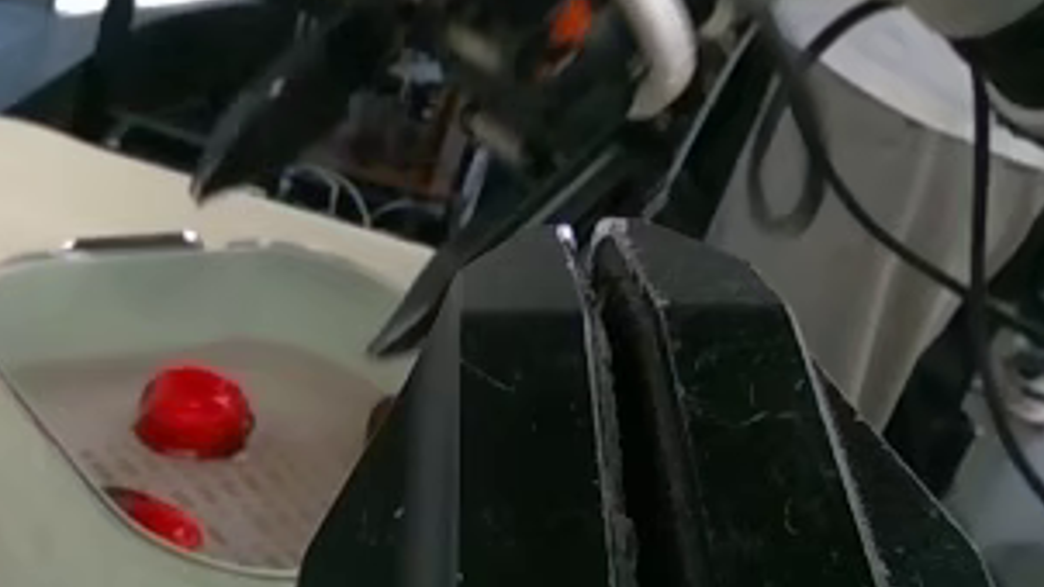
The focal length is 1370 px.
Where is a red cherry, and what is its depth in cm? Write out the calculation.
Position in the image: (195, 416)
Edge pixels: (140, 412), (250, 412)
Apparent size = 250 - 140 = 110 px
Physical size ≈ 3.3 cm
Depth = focal length · physical size / apparent size = 1370 · 3.3 / 110 = 41.1 cm
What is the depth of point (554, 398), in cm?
6.9
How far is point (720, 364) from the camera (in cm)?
7.1
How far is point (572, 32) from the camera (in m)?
0.328
